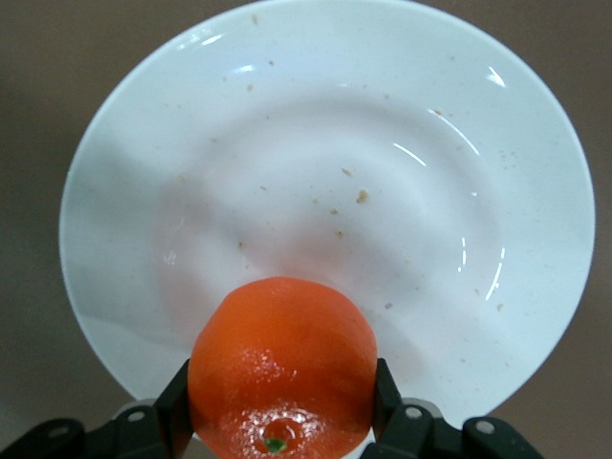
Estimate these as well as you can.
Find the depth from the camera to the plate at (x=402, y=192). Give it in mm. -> 162 mm
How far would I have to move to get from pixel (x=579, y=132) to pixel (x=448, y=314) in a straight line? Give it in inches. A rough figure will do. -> 4 in
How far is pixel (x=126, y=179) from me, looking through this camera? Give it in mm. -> 149 mm
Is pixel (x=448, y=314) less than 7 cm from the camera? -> No
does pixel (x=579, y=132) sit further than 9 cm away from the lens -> Yes
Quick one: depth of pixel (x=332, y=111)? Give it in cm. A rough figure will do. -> 15 cm
